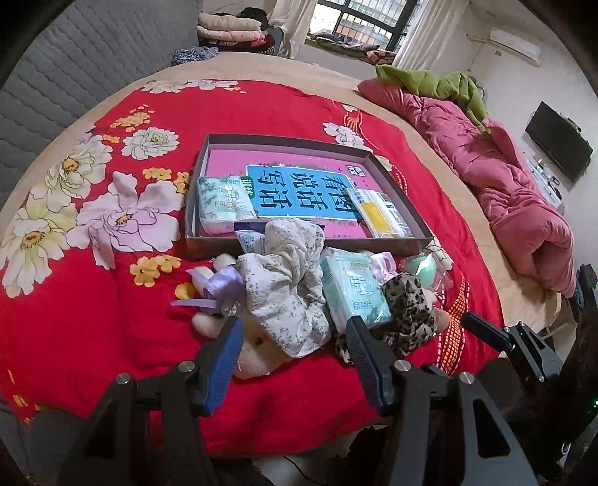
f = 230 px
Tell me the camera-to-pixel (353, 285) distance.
Approximately 0.181 meters
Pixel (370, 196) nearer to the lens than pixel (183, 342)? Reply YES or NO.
NO
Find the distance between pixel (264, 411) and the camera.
Approximately 0.153 meters
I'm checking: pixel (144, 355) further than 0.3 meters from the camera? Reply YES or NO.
NO
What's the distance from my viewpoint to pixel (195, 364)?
Approximately 0.075 meters
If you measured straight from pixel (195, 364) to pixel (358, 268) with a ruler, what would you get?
Approximately 0.155 meters
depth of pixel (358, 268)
Approximately 0.195 meters
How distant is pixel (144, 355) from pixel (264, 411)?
Approximately 0.107 meters
